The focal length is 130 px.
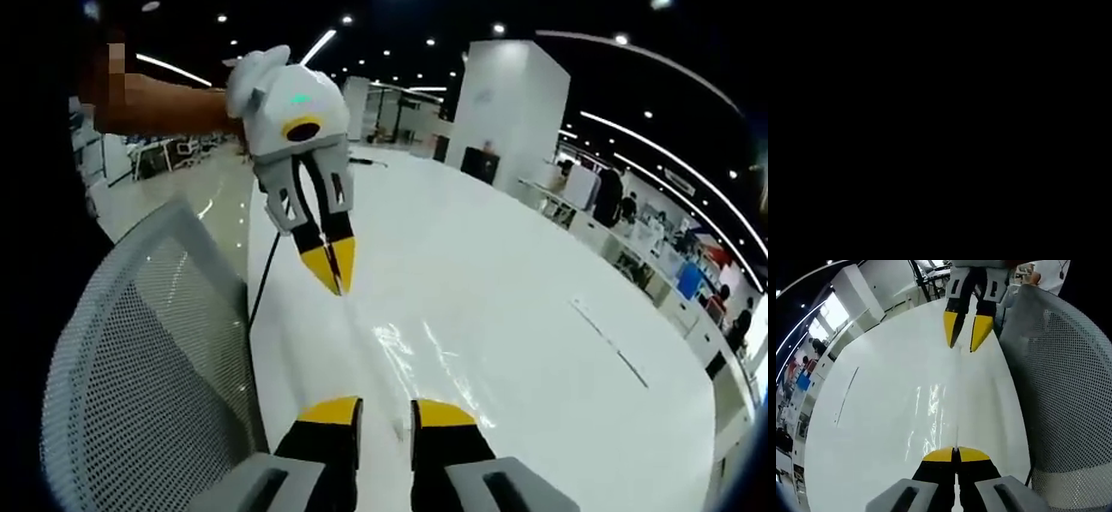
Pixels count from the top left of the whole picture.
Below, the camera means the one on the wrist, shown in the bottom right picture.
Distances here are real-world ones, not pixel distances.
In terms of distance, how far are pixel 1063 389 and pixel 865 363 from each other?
0.66 m

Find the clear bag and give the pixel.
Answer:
(938, 417)

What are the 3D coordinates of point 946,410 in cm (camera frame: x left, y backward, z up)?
(-0.5, -25.1, -4.9)

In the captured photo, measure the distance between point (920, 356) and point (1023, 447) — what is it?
0.34 m

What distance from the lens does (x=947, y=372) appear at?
1.001ft

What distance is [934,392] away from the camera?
0.29 metres

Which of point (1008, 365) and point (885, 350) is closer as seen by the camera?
point (1008, 365)

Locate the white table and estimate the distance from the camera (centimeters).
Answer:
[877,399], 34.4 centimeters

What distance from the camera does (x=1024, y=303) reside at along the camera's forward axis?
0.618ft

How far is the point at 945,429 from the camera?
0.758 feet

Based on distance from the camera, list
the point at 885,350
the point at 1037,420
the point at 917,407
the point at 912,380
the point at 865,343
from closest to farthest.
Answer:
the point at 1037,420 → the point at 917,407 → the point at 912,380 → the point at 885,350 → the point at 865,343

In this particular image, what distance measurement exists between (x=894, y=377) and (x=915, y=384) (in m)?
0.09

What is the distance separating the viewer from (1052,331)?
140 millimetres

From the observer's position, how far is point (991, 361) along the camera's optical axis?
0.919 feet

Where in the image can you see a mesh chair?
(1072, 399)

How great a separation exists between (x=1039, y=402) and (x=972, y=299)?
557mm

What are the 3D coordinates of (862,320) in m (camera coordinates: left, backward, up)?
(2.368, -2.813, 1.830)

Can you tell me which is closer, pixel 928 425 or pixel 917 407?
pixel 928 425

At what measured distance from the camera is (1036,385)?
0.19 m

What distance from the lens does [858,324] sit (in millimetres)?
2648
